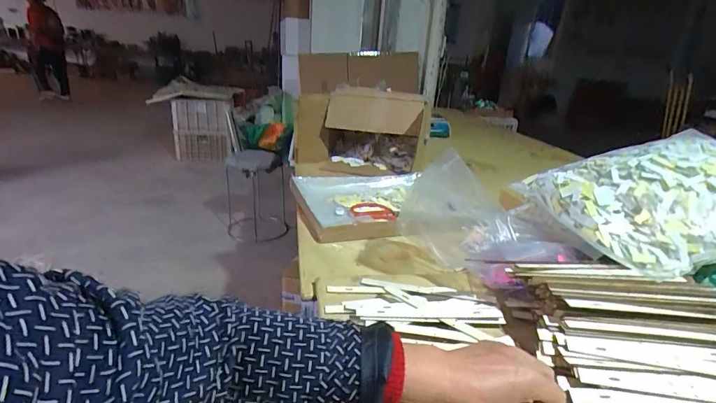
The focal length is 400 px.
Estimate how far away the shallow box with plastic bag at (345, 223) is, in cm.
94.2
